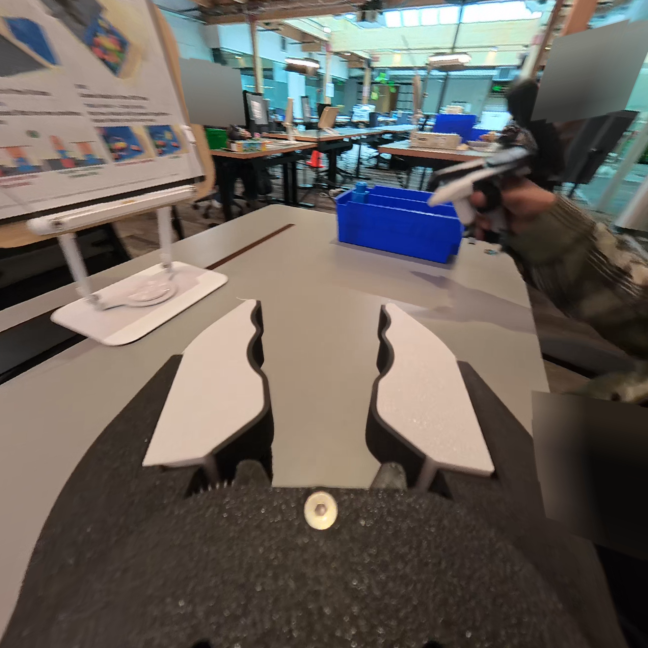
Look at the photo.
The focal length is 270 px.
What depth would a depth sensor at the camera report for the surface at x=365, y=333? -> Maybe 0.410 m.
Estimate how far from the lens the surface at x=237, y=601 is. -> Around 0.039 m.
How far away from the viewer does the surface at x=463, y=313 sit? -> Approximately 0.461 m.
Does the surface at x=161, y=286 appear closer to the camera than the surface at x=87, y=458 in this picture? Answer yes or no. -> No.
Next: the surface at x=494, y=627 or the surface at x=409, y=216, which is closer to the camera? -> Should be the surface at x=494, y=627.
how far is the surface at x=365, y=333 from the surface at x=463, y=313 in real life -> Just about 0.183 m.
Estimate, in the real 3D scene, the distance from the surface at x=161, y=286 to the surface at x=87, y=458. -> Estimated: 0.484 m.
